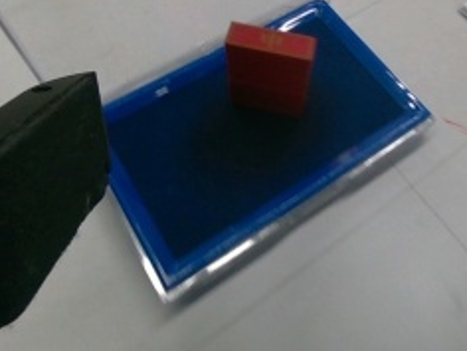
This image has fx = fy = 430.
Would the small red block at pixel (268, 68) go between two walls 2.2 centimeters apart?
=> no
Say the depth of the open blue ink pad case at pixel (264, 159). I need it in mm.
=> About 179 millimeters from the camera.
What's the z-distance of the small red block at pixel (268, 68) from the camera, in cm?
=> Roughly 16.2 centimeters from the viewpoint.
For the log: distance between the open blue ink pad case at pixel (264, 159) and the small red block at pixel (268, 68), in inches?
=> Best guess: 1.5 inches.
